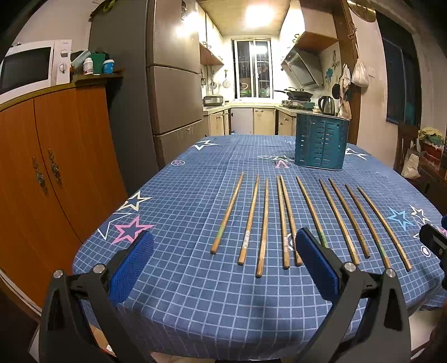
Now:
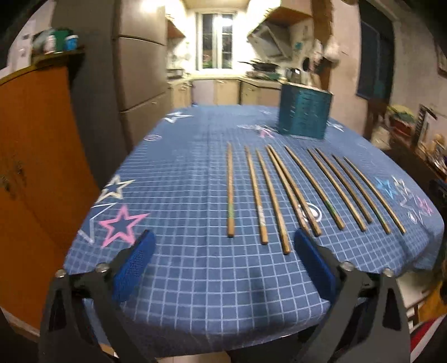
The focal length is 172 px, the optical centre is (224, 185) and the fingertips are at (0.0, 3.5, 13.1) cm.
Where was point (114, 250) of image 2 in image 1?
[119, 248]
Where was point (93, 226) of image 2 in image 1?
[109, 228]
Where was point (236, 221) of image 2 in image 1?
[222, 241]
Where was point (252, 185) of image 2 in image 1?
[250, 212]
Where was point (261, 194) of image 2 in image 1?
[254, 221]
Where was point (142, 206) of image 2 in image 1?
[151, 218]
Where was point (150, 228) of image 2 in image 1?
[150, 235]
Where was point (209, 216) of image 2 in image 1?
[202, 234]
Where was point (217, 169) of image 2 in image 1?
[223, 195]
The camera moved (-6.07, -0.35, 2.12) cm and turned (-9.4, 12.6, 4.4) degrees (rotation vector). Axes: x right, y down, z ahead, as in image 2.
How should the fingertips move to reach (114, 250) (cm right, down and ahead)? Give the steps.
In image 1: (119, 248)
Lens distortion: too large to triangulate
Depth ~ 15.8 cm
Right of the camera ~ -12.7 cm
Down from the camera ~ 7.6 cm
Offset = (right, down, depth) - fingertips = (-12.7, 7.6, 15.8) - (0.0, 3.5, 13.1) = (-12.7, 4.1, 2.7) cm
Between the fingers? no
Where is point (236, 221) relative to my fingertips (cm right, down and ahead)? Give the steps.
In image 1: (222, 241)
Lens distortion: small
Without the rotation = (222, 241) rotated by (9.4, -12.6, -4.4) degrees = (187, 213)
Parallax in x = 187 - 236 = -49 px
Pixels from centre = 187 - 224 = -37 px
Depth = (focal length * move right - pixels from centre * move ahead) / parallax = (172 * (-6.07) - (-37) * 2.12) / (-49) = (-1044.04 - (-78.44)) / (-49) = -965.6 / (-49) = 19.7 cm
Right of the camera = (x - centre x) * depth / focal length = (236 - 224) * 19.7 / 172 = 1.4 cm
Down from the camera = (y - centre y) * depth / focal length = (221 - 185) * 19.7 / 172 = 4.1 cm
Offset = (right, down, depth) - fingertips = (1.4, 4.1, 19.7) - (0.0, 3.5, 13.1) = (1.4, 0.6, 6.6) cm
Between the fingers? no
